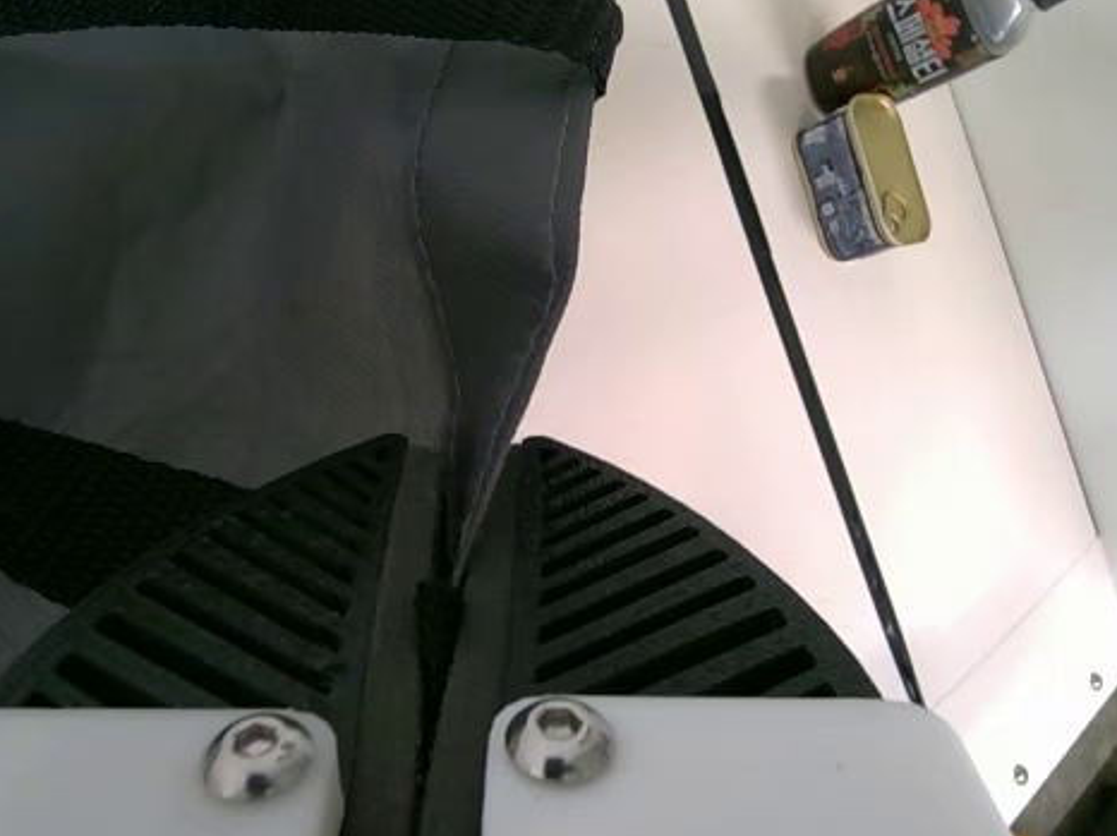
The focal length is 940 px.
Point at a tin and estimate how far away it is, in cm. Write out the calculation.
Position in the image: (852, 156)
Opposite edges: (841, 110), (882, 250)
Size in pixels = sqrt((882 - 841)^2 + (250 - 110)^2) = 146 px
Real size: about 9.1 cm
Distance from the camera = focal length * real size / size in pixels = 940 * 9.1 / 146 = 58.6 cm
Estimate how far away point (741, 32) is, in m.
0.61
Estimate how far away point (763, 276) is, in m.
0.58
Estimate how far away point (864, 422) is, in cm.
60.9
